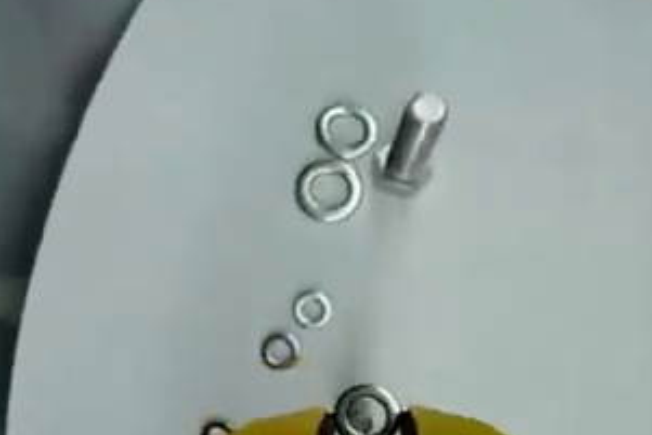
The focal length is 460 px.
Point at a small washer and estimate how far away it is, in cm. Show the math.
Location: (343, 111)
Endpoints: (317, 132), (375, 132)
Size in the image = 375 − 317 = 58 px
Actual size ≈ 3.4 cm
Depth = focal length × actual size ÷ size in the image = 460 × 3.4 ÷ 58 = 27.0 cm
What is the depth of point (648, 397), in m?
0.22
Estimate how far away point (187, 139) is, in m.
0.26
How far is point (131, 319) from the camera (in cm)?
21.6
